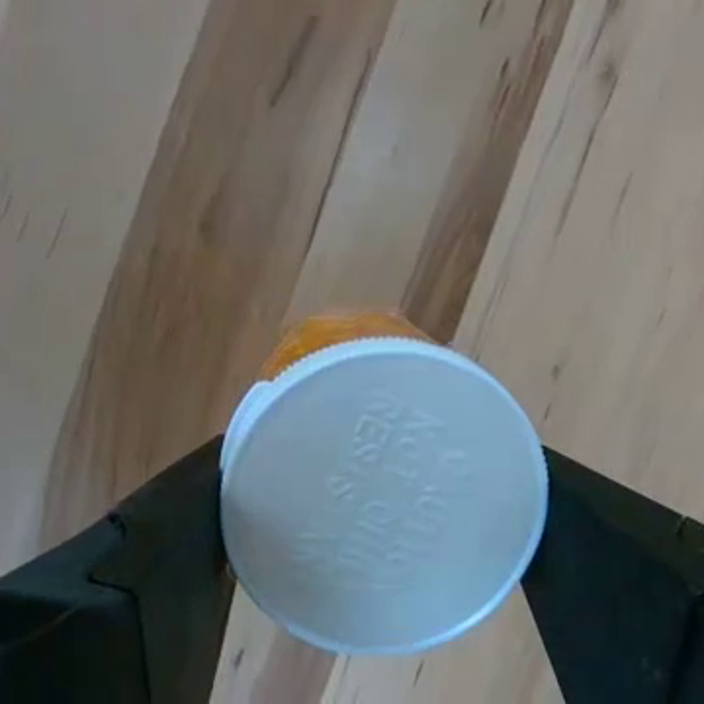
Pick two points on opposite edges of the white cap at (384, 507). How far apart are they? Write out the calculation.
Physical size ≈ 4.5 cm
Edge pixels: (384, 339), (384, 652)
Size in the image = 652 − 339 = 313 px
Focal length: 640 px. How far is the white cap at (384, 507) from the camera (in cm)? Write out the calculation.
Distance from the camera = focal length × physical size ÷ size in the image = 640 × 4.5 ÷ 313 = 9.2 cm
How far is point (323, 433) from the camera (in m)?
0.087
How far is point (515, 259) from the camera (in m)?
0.171
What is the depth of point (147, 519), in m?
0.072
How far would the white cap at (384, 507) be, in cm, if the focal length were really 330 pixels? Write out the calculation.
Distance from the camera = focal length × physical size ÷ size in the image = 330 × 4.5 ÷ 313 = 4.7 cm
